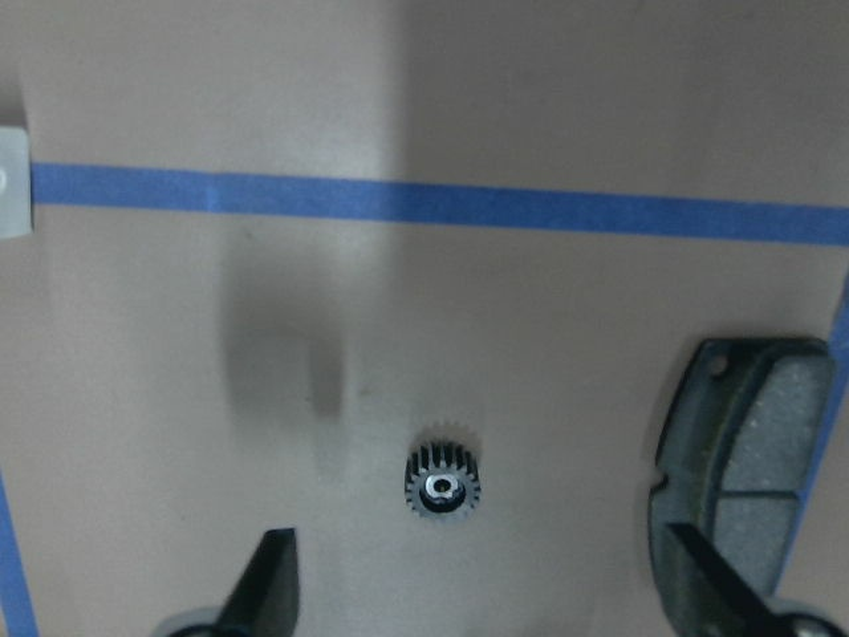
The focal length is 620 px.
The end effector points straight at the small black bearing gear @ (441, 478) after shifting 9 mm to the left and 11 mm up.
